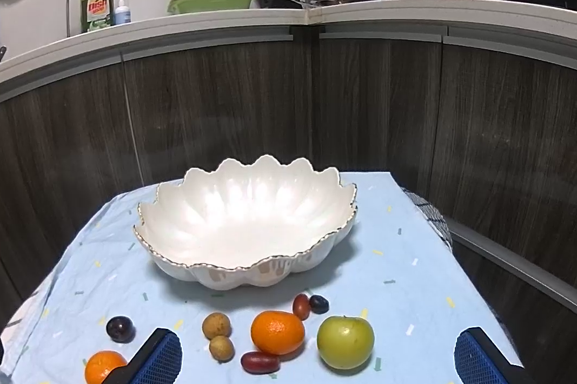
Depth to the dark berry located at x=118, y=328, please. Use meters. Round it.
Approximately 0.28 m.
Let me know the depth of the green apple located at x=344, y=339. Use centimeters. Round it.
Maybe 25 cm.
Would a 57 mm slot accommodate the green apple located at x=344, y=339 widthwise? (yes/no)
Yes
